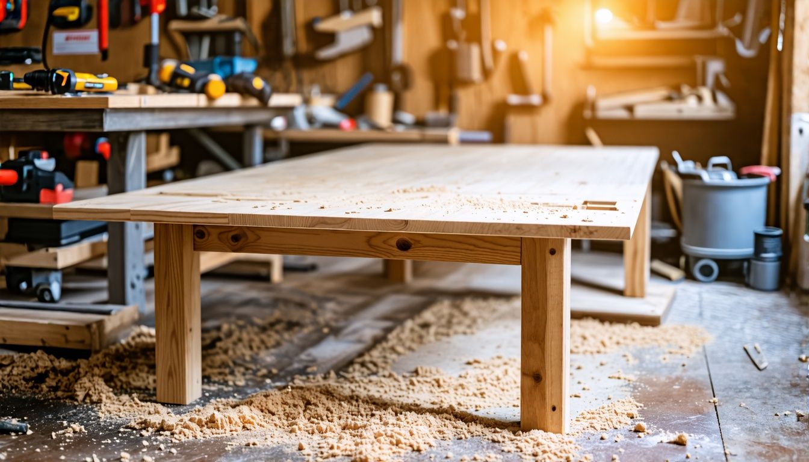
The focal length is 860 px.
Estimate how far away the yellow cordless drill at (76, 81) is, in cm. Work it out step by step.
Edge pixels: (23, 81), (117, 81)
Real size ~ 34.2 cm
Size in pixels = 117 - 23 = 94 px
Depth = focal length * real size / size in pixels = 860 * 34.2 / 94 = 312.9 cm
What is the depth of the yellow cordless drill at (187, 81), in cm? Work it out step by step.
Edge pixels: (158, 69), (226, 89)
Real size ~ 30.9 cm
Size in pixels = sqrt((226 - 158)**2 + (89 - 69)**2) = 71 px
Depth = focal length * real size / size in pixels = 860 * 30.9 / 71 = 374.3 cm
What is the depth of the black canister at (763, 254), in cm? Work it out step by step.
Edge pixels: (769, 226), (763, 291)
Real size ~ 33.4 cm
Size in pixels = sqrt((769 - 763)**2 + (291 - 226)**2) = 65 px
Depth = focal length * real size / size in pixels = 860 * 33.4 / 65 = 441.9 cm
